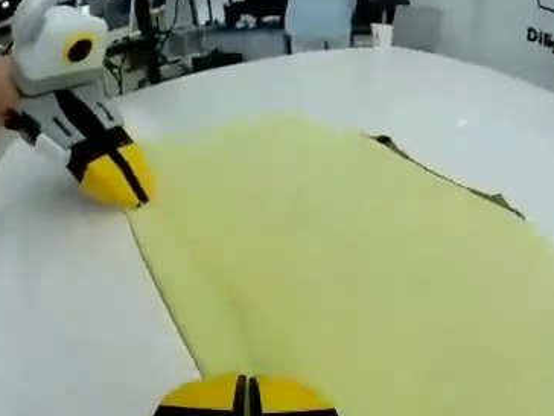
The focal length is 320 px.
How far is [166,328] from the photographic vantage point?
0.142m

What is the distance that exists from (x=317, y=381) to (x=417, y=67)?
0.728m

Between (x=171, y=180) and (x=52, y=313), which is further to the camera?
(x=171, y=180)

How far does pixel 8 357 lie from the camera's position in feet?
0.388

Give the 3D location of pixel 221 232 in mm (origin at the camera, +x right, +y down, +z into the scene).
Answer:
(-35, 15, 200)

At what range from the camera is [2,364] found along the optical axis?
113 mm

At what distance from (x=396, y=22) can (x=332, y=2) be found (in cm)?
92.2

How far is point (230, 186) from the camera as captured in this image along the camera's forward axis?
0.243m

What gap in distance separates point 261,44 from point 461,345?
250.2 centimetres

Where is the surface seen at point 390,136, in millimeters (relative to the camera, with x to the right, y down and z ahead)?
(116, -73, 310)

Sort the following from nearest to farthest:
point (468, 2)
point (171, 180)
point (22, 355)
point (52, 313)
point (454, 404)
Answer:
point (454, 404) < point (22, 355) < point (52, 313) < point (171, 180) < point (468, 2)

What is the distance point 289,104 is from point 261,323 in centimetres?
33.5

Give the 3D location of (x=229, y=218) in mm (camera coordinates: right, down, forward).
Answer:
(-31, 7, 211)

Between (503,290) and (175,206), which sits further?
(175,206)

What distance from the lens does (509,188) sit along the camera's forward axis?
0.741 feet

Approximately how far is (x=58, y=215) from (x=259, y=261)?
0.190 meters

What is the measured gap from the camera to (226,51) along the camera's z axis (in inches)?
103.79

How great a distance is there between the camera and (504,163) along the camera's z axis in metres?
0.261

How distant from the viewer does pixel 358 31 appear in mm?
2257

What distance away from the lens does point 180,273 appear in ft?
0.563

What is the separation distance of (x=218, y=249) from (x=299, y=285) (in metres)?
0.055

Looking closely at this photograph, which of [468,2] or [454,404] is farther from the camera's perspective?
[468,2]

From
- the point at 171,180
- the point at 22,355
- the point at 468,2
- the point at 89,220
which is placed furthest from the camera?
the point at 468,2
